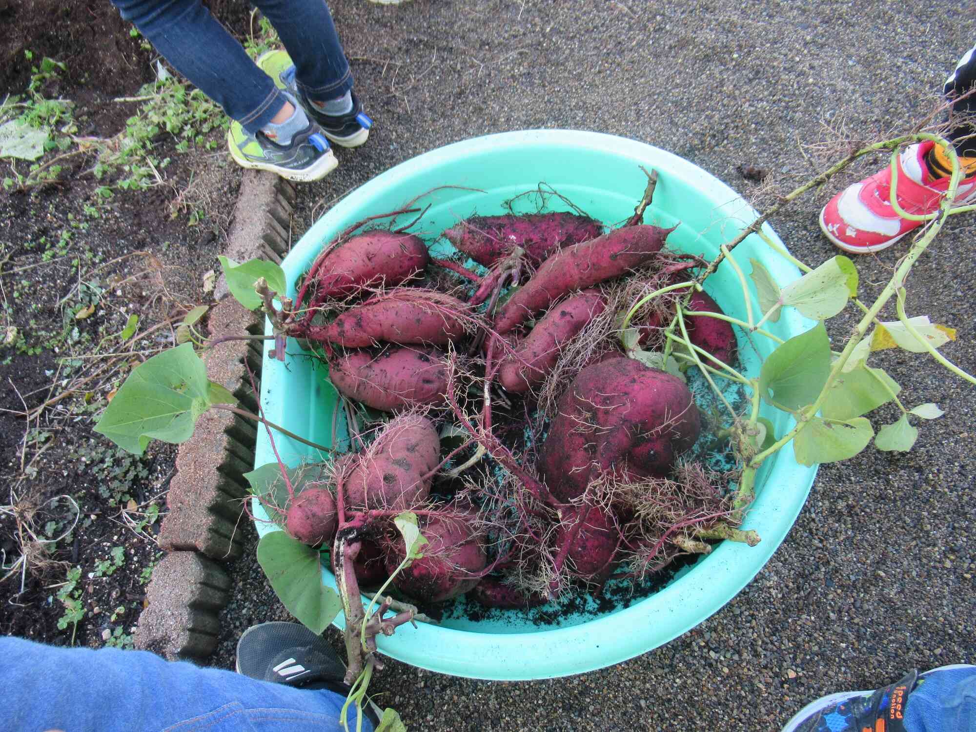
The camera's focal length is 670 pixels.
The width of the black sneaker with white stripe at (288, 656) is 7 centimeters.
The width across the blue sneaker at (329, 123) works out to 8 centimeters.
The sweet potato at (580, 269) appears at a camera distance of 70 centimeters.
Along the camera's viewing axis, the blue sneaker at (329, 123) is 95 centimeters out.
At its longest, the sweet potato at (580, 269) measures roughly 21 centimeters.
